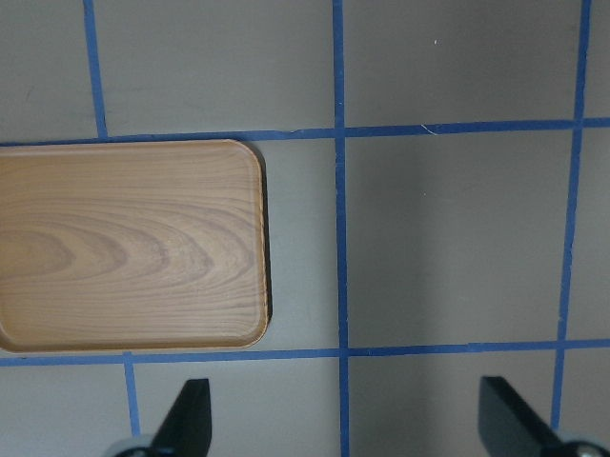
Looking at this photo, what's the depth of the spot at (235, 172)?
18.0 inches.
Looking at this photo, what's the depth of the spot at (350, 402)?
19.9 inches.
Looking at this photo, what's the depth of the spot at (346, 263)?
18.8 inches.
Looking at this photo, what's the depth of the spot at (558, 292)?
19.0 inches.
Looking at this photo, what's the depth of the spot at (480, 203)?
18.3 inches.
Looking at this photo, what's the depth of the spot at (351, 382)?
19.7 inches.
